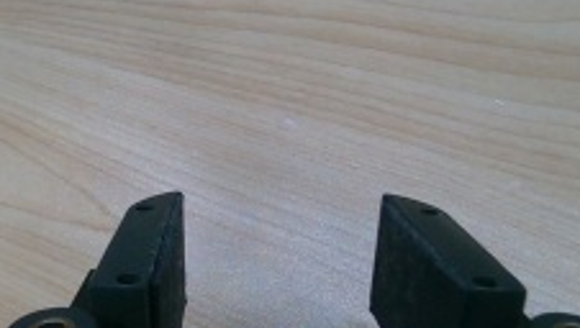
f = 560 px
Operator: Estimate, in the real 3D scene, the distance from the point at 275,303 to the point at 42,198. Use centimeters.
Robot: Somewhere around 6.9 centimeters.
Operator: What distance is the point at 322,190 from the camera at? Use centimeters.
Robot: The point at 322,190 sits about 13.9 centimeters away.
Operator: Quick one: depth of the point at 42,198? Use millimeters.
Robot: Somewhere near 141 millimeters.
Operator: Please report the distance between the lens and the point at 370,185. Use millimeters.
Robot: 139 millimeters or so.
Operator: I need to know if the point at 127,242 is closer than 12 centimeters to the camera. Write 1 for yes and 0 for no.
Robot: 1
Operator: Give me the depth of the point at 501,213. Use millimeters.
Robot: Maybe 133 millimeters.
